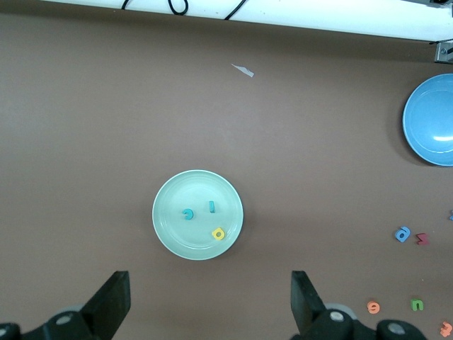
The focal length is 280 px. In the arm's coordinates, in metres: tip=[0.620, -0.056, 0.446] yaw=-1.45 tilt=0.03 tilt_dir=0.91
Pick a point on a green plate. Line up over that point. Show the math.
Green plate: at (202, 191)
Where the gripper would land: (228, 188)
Error right in the image ≈ -0.059 m
Error up in the image ≈ -0.007 m
Image right, in the arm's axes = (cos(yaw), sin(yaw)) = (cos(-1.45), sin(-1.45)) = (0.121, -0.993)
Image up, in the arm's axes = (-sin(yaw), cos(yaw)) = (0.993, 0.121)
Move = error right × image right + error up × image up = -0.059 × (0.121, -0.993) + (-0.007) × (0.993, 0.121) = (-0.014, 0.058) m
Target = tip + move = (0.620, -0.056) + (-0.014, 0.058) = (0.606, 0.002) m
Distance to move = √((-0.014)² + 0.058²) = 0.060 m
Lined up before moving (within 0.02 m)? 0.060 ≥ 0.02, so no
